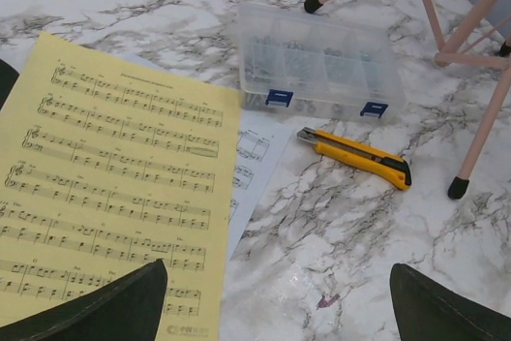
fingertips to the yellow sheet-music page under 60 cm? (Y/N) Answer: Y.
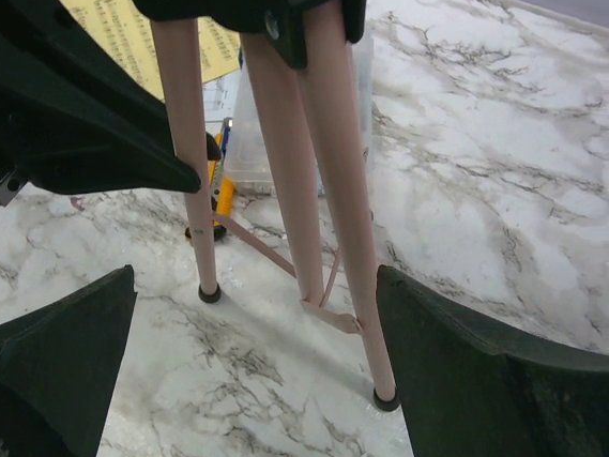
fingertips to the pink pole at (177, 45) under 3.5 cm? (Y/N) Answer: N.
